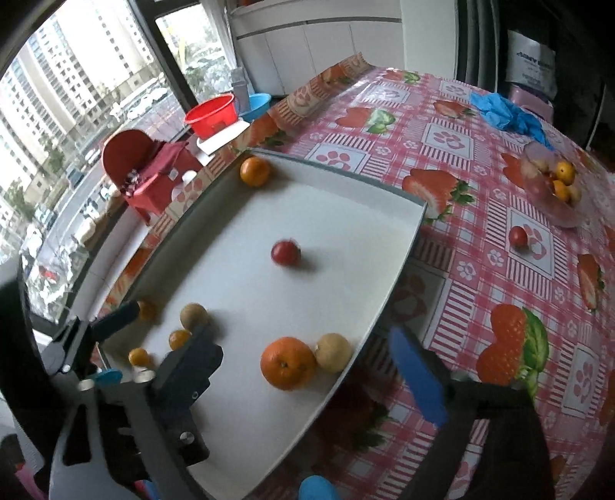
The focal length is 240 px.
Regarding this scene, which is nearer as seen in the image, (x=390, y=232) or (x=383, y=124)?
(x=390, y=232)

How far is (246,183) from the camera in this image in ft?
0.828

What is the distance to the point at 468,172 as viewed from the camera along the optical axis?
21.9 cm

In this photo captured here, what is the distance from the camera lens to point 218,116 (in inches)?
43.22

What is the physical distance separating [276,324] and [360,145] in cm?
24.0

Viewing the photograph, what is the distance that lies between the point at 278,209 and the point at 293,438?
0.212 meters

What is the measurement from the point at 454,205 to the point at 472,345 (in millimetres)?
141

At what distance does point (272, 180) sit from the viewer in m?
0.265

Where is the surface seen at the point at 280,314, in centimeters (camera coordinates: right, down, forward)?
(-1.7, 4.2, 18.9)

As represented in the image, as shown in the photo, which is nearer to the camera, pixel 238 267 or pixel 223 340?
pixel 223 340

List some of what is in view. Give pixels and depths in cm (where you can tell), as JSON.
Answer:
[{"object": "shallow white tray", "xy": [400, 262]}, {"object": "strawberry-print tablecloth", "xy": [481, 162], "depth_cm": 22.2}, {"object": "brownish fruit", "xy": [194, 315], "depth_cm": 17.8}, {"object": "tan round fruit", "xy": [333, 352], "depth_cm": 14.6}, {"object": "large orange", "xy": [287, 362], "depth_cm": 14.0}, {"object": "small red fruit", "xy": [518, 235]}]

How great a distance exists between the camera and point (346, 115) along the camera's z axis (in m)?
0.317

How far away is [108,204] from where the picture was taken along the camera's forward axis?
39.60 inches

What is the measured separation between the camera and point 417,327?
16.3cm

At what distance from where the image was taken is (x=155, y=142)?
0.959 m

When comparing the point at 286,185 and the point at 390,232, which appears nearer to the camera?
the point at 390,232

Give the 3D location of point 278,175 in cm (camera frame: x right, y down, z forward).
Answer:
(-2.7, -10.2, 26.3)

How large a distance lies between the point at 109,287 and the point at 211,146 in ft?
3.327
